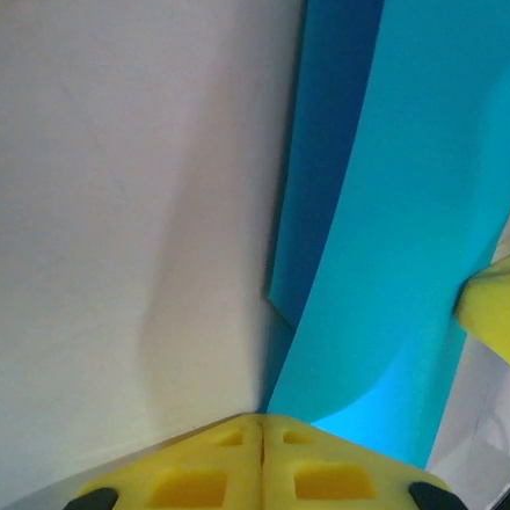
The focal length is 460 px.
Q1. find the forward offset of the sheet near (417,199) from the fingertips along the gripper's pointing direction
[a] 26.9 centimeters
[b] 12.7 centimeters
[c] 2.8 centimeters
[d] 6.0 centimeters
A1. [c] 2.8 centimeters

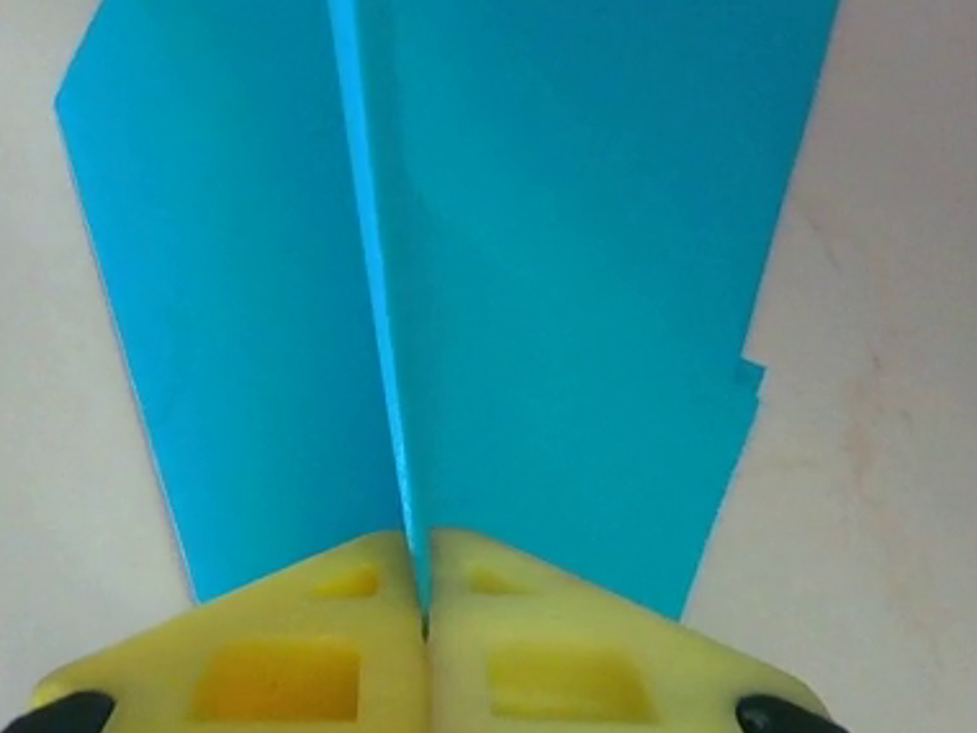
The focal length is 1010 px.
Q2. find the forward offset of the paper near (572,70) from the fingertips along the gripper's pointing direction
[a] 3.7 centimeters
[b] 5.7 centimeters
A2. [b] 5.7 centimeters

